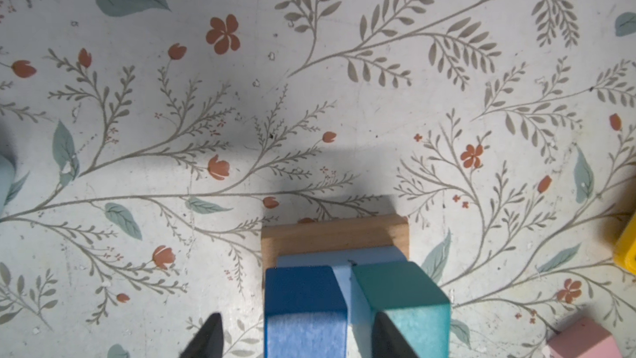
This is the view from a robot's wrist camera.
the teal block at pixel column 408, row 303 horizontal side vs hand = right
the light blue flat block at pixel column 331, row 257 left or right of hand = right
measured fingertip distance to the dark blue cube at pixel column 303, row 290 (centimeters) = 2.0
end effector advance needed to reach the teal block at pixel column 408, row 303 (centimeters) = 1.2
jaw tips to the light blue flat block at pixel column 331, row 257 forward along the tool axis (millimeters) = 44
